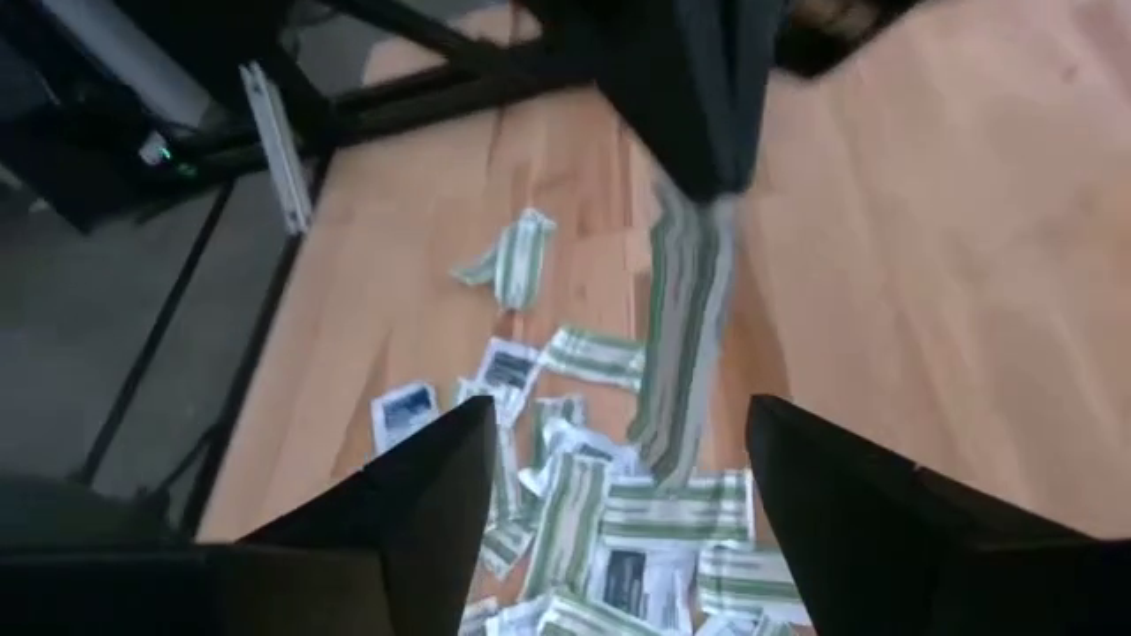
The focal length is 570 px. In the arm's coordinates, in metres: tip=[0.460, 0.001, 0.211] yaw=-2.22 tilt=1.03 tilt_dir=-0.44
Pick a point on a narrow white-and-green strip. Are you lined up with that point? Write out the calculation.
Narrow white-and-green strip: at (591, 355)
Spot straight below the gripper: (748, 605)
Error right in the image ≈ -0.075 m
Error up in the image ≈ 0.153 m
Image right, in the arm's axes = (cos(yaw), sin(yaw)) = (cos(-2.22), sin(-2.22)) = (-0.605, -0.797)
Image up, in the arm's axes = (-sin(yaw), cos(yaw)) = (0.797, -0.605)
Move = error right · image right + error up · image up = -0.075 · (-0.605, -0.797) + 0.153 · (0.797, -0.605) = (0.167, -0.033) m
Goal = tip + move = (0.460, 0.001) + (0.167, -0.033) = (0.627, -0.032) m
Distance to move = √(0.167² + (-0.033)²) = 0.170 m
Lined up (within 0.02 m)? 0.170 ≥ 0.02, so no
